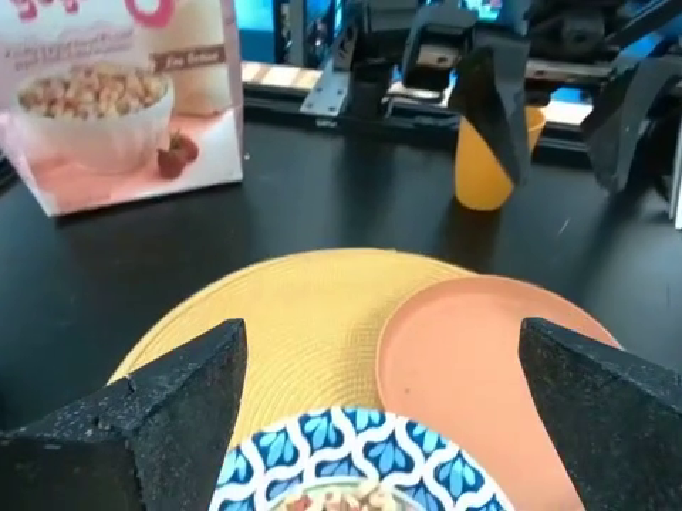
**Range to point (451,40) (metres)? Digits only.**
0.268

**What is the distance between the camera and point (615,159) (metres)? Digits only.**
0.259

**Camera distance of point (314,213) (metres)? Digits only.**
0.478

